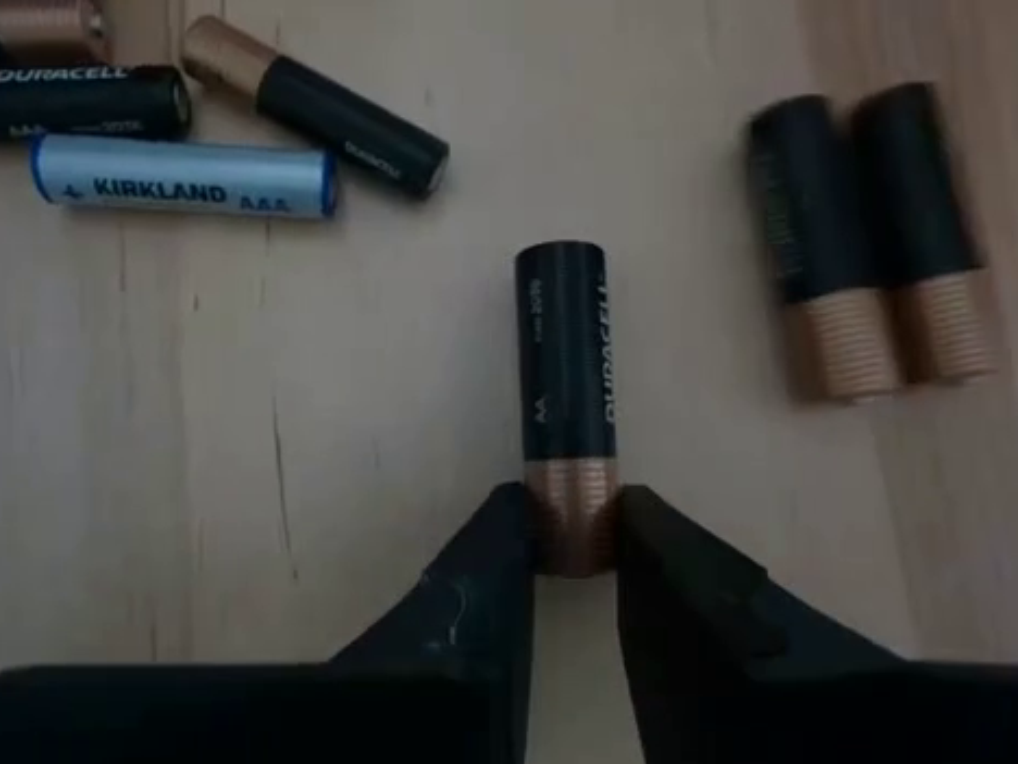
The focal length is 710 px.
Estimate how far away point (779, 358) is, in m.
0.107
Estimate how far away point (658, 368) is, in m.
0.106
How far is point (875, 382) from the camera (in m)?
0.096
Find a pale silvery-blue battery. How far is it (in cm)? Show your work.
Location: (94, 173)
Endpoints: (32, 168), (336, 185)
Size in the image = sqrt((336 - 32)**2 + (185 - 168)**2) = 304 px
Physical size ~ 4.1 cm
Depth = focal length * physical size / size in the image = 710 * 4.1 / 304 = 9.6 cm
